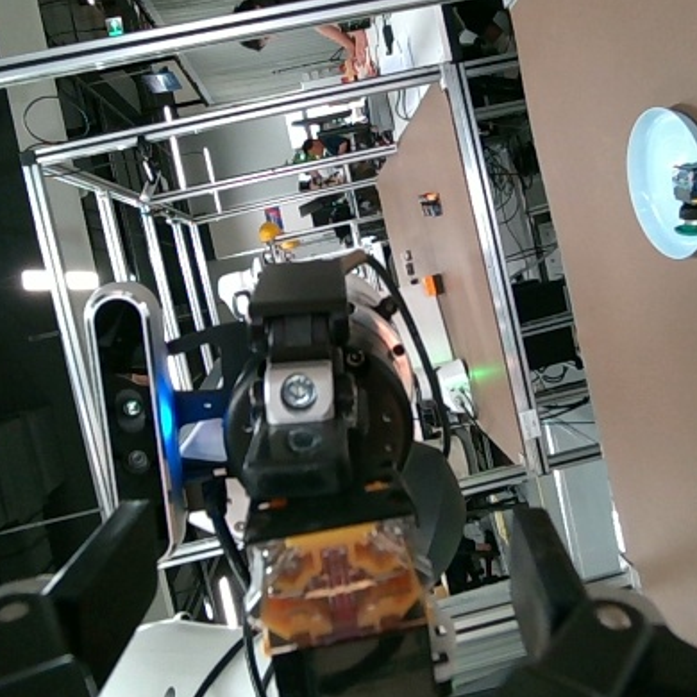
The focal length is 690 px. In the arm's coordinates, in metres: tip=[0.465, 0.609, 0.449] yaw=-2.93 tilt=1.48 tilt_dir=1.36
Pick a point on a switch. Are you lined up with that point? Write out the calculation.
Switch: at (338, 588)
Going straight down, the gripper lands: right of the picture
Gap right in the picture ~ 0.011 m, ignoring height (the point only appears left of the landing spot because of the viewpoint)
Gap up in the picture ~ 0.025 m
Picture right, in the arm's axes = (cos(yaw), sin(yaw)) = (cos(-2.93), sin(-2.93)) = (-0.978, -0.210)
Picture up, in the arm's axes = (-sin(yaw), cos(yaw)) = (0.210, -0.978)
Move = gap right * picture right + gap up * picture up = 0.011 * (-0.978, -0.210) + 0.025 * (0.210, -0.978) = (-0.006, -0.027) m
Target = tip + move = (0.465, 0.609) + (-0.006, -0.027) = (0.459, 0.582) m
Distance to move = sqrt((-0.006)**2 + (-0.027)**2) = 0.028 m
Lined up (within 0.02 m)? 0.028 >= 0.02, so no
